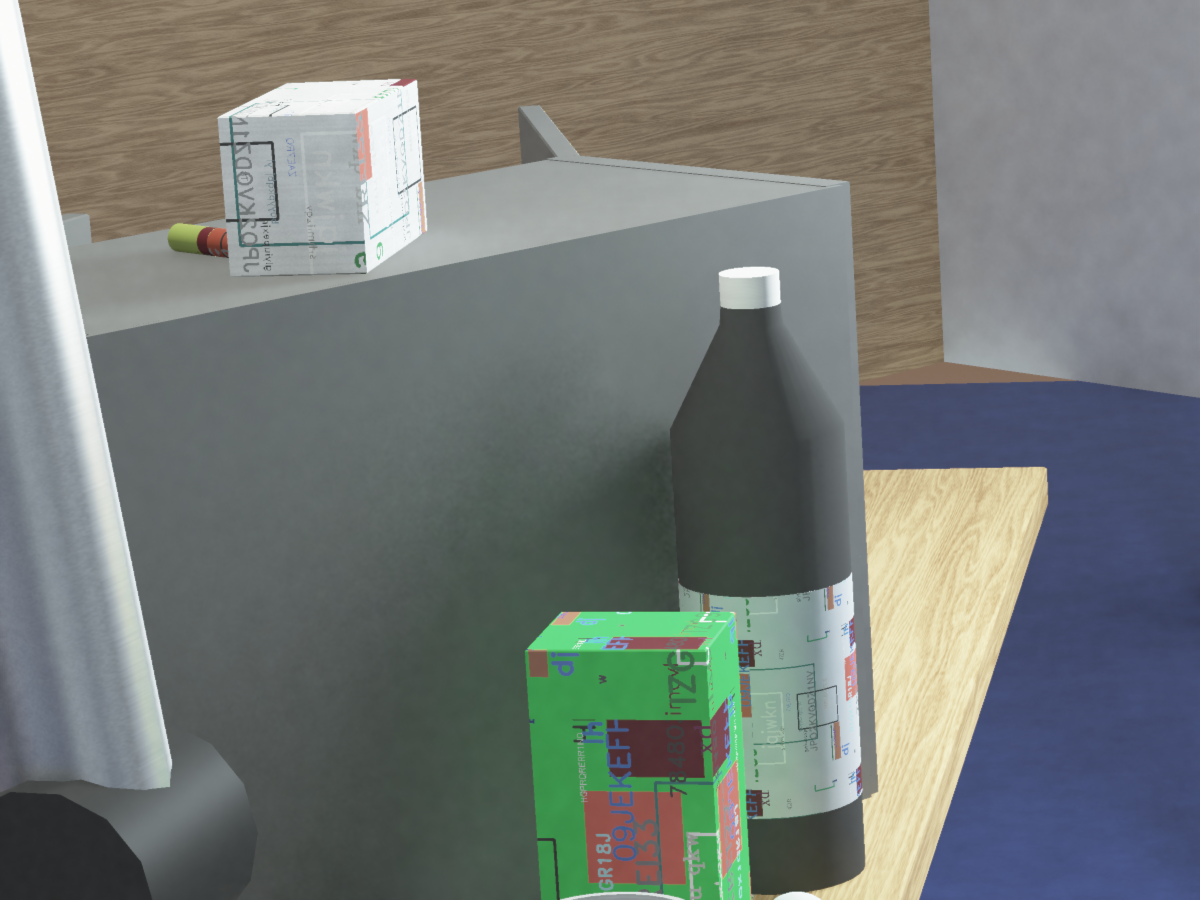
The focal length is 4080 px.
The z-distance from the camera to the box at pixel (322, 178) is 1.95 metres.
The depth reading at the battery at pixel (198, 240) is 2.03 metres.
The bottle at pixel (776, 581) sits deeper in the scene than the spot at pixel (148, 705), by 0.31 metres.
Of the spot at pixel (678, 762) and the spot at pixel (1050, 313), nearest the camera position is the spot at pixel (678, 762).
